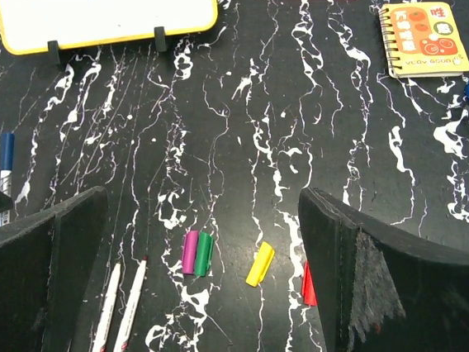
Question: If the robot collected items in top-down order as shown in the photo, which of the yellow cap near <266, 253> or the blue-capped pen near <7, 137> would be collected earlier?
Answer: the blue-capped pen

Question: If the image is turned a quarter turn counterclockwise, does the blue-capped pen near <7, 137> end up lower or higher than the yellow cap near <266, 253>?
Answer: lower

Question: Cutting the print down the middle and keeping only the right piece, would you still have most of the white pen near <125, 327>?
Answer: no

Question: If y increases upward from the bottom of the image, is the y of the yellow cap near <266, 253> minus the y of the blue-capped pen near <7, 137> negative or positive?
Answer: negative

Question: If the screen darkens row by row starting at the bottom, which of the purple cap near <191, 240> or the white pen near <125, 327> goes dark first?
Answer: the white pen

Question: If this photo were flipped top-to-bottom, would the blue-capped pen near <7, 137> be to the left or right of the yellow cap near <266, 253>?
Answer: left

